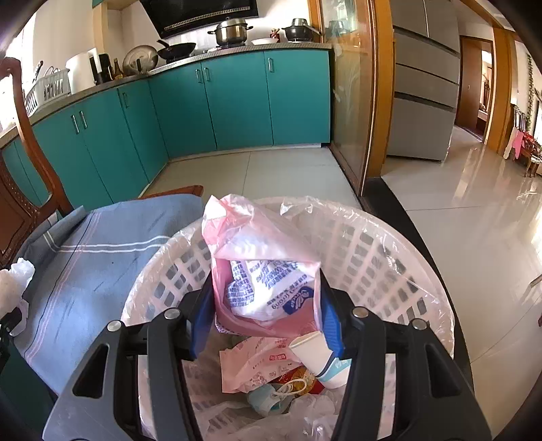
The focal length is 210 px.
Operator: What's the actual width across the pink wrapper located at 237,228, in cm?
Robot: approx. 5.0 centimeters
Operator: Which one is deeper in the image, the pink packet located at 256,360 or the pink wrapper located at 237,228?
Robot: the pink packet
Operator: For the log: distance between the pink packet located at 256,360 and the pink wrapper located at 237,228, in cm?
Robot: approx. 21.1 centimeters
